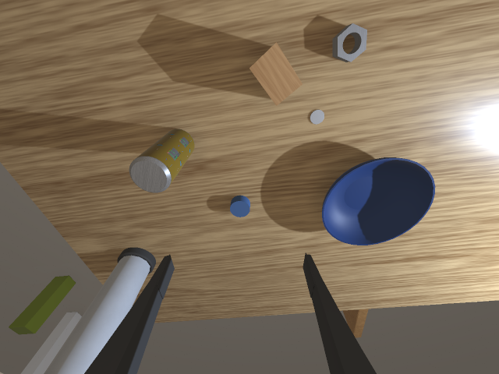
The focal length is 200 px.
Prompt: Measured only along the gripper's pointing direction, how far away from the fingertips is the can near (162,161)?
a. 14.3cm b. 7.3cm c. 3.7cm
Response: a.

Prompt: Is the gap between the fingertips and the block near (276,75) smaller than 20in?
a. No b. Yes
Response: b.

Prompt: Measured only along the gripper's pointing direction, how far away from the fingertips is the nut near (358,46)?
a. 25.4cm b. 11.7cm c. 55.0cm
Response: a.

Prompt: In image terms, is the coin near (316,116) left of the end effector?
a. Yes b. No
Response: b.

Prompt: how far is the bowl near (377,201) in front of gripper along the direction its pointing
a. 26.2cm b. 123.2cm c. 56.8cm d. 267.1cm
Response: a.

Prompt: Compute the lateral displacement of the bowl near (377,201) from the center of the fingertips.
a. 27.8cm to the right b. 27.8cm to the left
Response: a.

